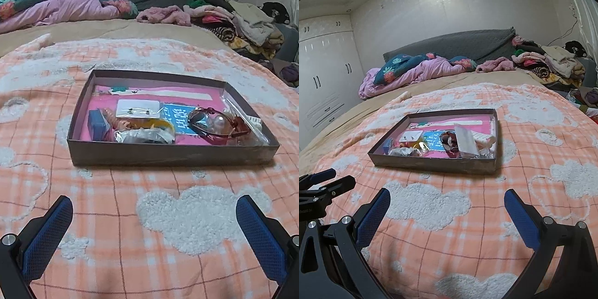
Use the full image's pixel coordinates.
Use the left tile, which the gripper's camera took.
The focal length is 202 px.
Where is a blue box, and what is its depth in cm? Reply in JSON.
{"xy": [97, 126], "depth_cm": 25.5}
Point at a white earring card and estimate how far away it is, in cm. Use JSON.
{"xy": [138, 106], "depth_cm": 30.0}
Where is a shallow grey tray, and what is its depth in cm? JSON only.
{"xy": [169, 158], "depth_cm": 25.1}
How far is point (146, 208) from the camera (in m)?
0.213
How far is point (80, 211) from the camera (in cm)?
19.7
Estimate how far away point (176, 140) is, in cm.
29.8
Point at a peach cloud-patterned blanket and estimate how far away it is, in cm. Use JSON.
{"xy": [120, 202], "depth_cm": 21.3}
